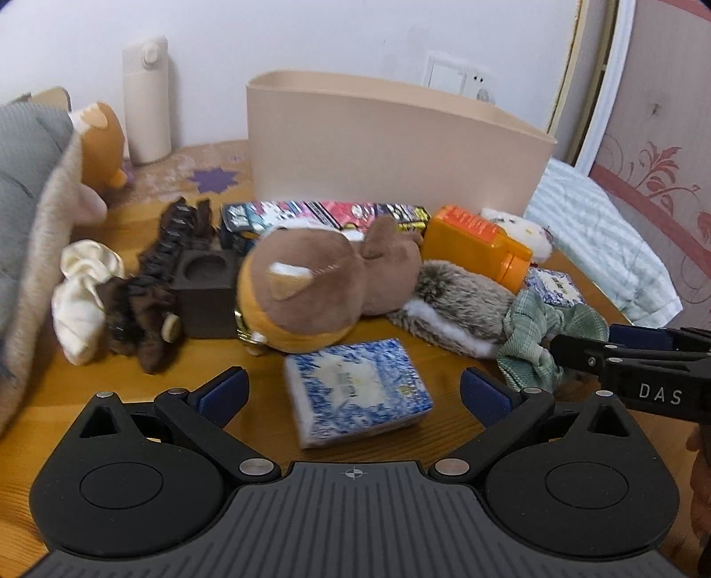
From the camera's viewpoint, the farther of the container near (391,147) and the tissue pack near (358,391) is the container.
The point at (157,386) sits 15.1 cm from the camera.
From where the picture was taken, the point at (259,124) is about 22.8 cm away.
By my estimate, the point at (301,62) is 40.7 cm from the camera.
Measured from the camera, the point at (461,544) is 3.9 cm away.
The estimated depth of the point at (339,467) from the camera is 6.1 cm.
A straight line from the tissue pack near (358,391) to the container near (391,147) would be 18.2 cm long.
The distance from the camera to the point at (547,266) is 30.3 cm.
